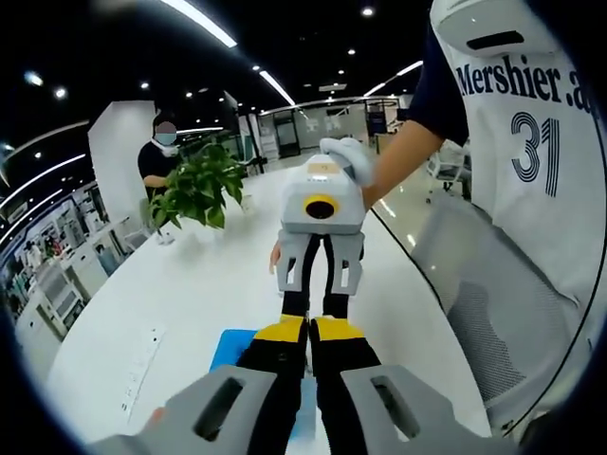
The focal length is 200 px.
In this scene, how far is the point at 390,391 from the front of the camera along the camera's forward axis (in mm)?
44

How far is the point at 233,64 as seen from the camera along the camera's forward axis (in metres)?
2.52

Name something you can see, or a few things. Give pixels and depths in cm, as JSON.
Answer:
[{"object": "blue container", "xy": [229, 348], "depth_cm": 26.3}, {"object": "potted plant", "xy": [194, 190], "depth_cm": 53.2}]

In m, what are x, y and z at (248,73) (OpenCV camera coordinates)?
(-1.176, -3.139, 3.022)

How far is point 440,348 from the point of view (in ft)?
0.70

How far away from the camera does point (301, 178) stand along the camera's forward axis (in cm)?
15.3

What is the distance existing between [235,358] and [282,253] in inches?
8.80

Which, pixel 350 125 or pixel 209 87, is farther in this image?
pixel 350 125

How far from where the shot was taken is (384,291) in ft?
1.17

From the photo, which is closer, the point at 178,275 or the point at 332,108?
the point at 178,275

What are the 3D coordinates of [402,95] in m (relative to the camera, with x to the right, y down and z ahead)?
(3.079, -4.256, 4.791)

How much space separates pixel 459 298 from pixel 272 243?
20.50 inches

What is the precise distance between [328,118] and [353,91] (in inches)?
49.03

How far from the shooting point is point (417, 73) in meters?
3.39

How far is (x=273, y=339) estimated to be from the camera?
0.08 m

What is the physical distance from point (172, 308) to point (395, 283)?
52.8cm

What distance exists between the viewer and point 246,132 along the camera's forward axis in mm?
1679

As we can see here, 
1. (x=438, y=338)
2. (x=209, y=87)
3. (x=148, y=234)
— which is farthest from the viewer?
(x=209, y=87)
